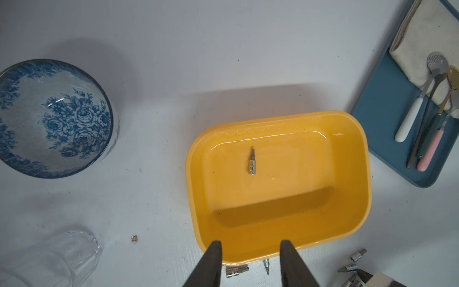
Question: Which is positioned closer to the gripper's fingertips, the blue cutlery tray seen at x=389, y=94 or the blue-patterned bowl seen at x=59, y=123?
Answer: The blue-patterned bowl

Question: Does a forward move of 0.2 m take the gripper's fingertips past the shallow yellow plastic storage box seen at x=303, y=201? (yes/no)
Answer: Yes

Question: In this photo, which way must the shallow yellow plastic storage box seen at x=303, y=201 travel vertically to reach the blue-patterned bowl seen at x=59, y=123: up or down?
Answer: Up

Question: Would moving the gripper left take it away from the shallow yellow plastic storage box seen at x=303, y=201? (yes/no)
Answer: Yes

